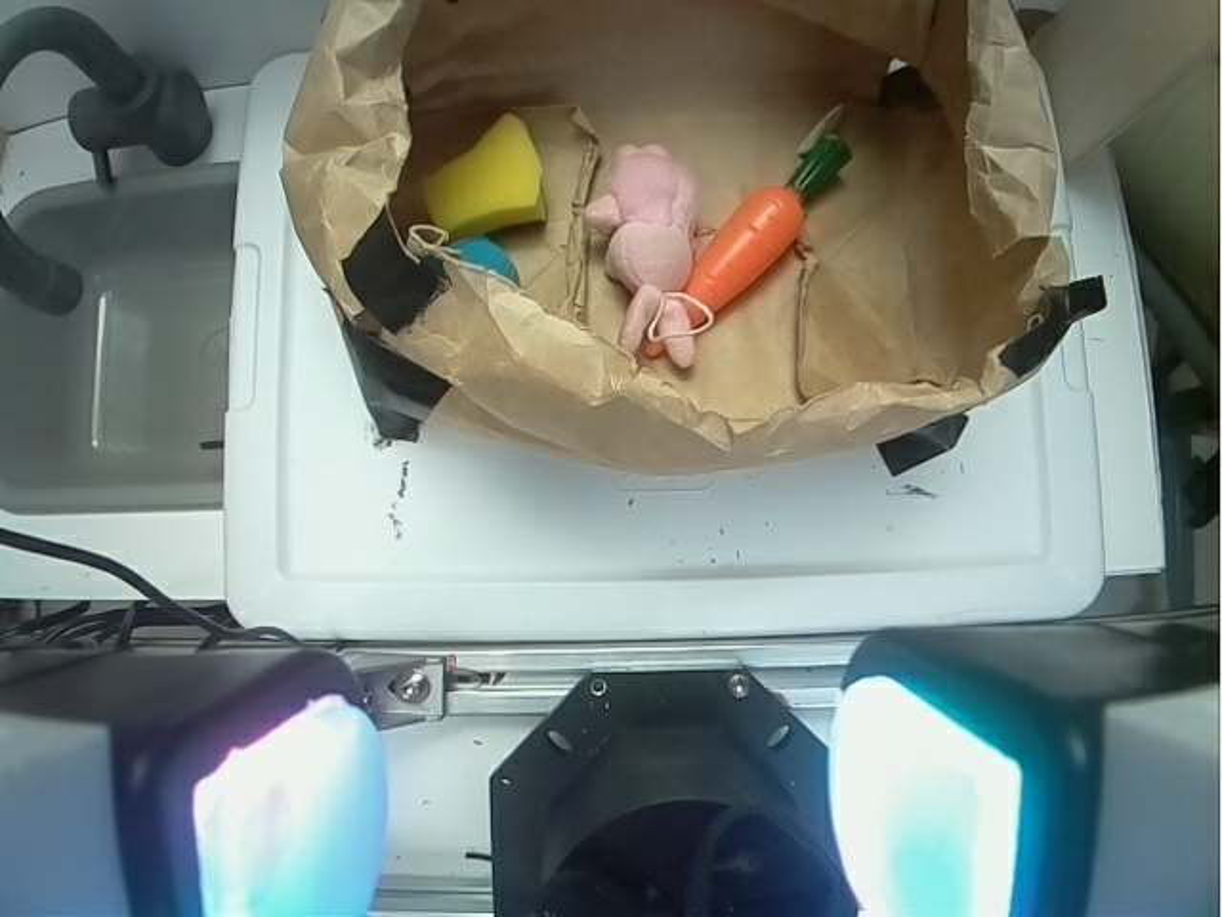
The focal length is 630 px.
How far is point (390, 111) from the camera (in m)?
0.201
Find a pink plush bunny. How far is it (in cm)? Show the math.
Pixel: (646, 209)
Edges: (638, 348), (641, 147)
Size in pixels = √((641 - 638)² + (348 - 147)²) = 201 px
Physical size ≈ 8.8 cm
Distance from the camera = focal length × physical size / size in pixels = 630 × 8.8 / 201 = 27.6 cm
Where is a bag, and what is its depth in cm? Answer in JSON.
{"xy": [898, 316], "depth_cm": 29.0}
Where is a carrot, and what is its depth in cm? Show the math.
Pixel: (760, 230)
Edges: (693, 297), (844, 146)
Size in pixels = √((844 - 693)² + (297 - 146)²) = 214 px
Physical size ≈ 9.7 cm
Distance from the camera = focal length × physical size / size in pixels = 630 × 9.7 / 214 = 28.6 cm
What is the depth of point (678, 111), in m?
0.300
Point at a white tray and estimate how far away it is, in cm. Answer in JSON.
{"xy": [447, 535], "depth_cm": 28.9}
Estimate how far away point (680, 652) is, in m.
0.284
